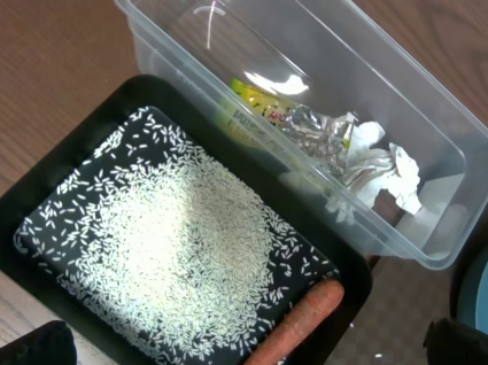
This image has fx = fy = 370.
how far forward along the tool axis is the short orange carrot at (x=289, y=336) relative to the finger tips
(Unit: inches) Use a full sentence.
In the gripper's forward direction, the gap from the tips to the short orange carrot at (x=289, y=336) measures 6.5 inches.
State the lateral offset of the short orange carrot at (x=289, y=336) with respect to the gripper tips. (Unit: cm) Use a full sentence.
In the left-right direction, the short orange carrot at (x=289, y=336) is displaced from the claw by 3.5 centimetres to the right.
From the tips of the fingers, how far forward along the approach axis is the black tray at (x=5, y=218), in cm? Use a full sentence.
Ignoring sideways offset, the black tray at (x=5, y=218) is ahead of the fingertips along the approach axis by 17.7 centimetres.
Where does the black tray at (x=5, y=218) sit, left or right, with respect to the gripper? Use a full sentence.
Horizontally, the black tray at (x=5, y=218) is offset from the gripper to the left.
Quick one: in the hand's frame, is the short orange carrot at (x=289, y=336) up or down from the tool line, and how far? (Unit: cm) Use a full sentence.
For the arm to point straight at the short orange carrot at (x=289, y=336), its up/down shift in the gripper's frame is 16.5 centimetres down.
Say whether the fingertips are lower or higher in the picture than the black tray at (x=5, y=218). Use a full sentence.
In the picture, the fingertips appear lower than the black tray at (x=5, y=218).
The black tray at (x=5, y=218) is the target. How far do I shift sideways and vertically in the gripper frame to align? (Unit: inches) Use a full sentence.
In the end effector's frame, pointing the fingers straight at the black tray at (x=5, y=218) calls for a shift of 7.2 inches to the left and 2.3 inches down.
